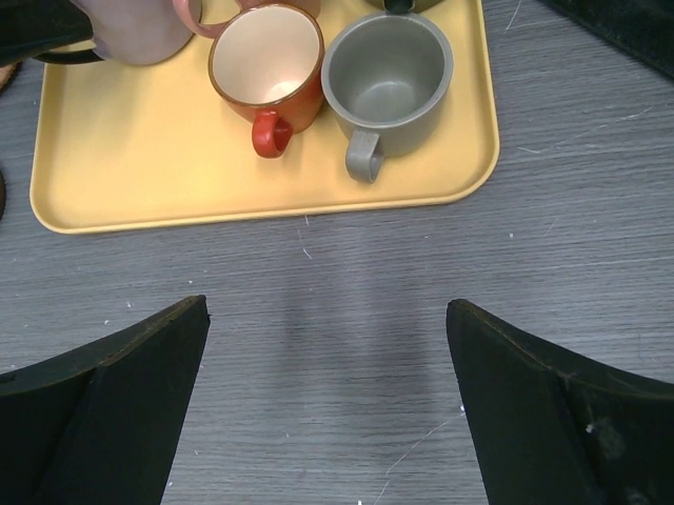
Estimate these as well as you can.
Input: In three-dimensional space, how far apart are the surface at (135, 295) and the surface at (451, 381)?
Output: Estimated: 20.3 cm.
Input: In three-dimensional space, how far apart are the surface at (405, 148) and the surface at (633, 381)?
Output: Estimated: 18.4 cm.
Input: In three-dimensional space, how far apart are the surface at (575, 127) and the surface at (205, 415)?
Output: Estimated: 27.7 cm.
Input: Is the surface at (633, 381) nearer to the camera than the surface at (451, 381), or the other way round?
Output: That's the surface at (633, 381).
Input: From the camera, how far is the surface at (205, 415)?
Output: Roughly 24.5 cm.
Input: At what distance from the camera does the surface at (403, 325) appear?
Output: 23.6 cm or so.
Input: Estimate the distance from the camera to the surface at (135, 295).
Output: Its depth is about 26.8 cm.
